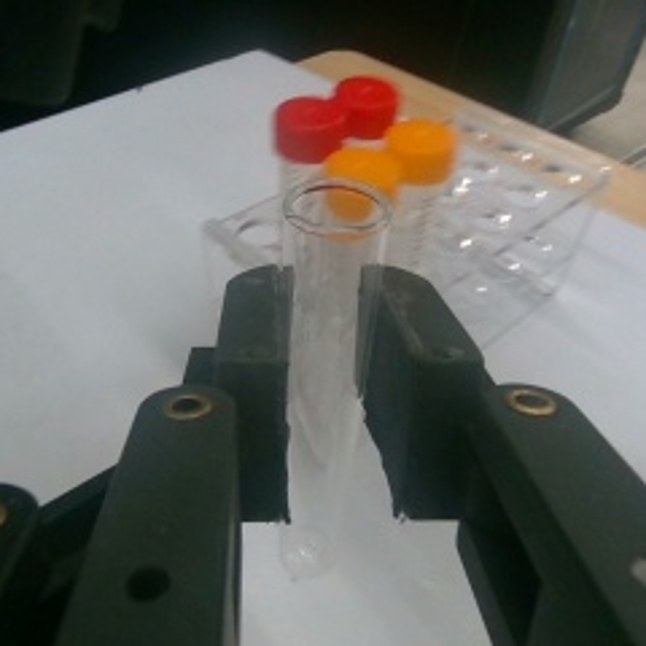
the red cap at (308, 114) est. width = 1.9 cm.
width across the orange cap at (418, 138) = 1.8 cm.
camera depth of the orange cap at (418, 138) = 16.6 cm.
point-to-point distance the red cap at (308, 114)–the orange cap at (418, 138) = 3.2 cm.
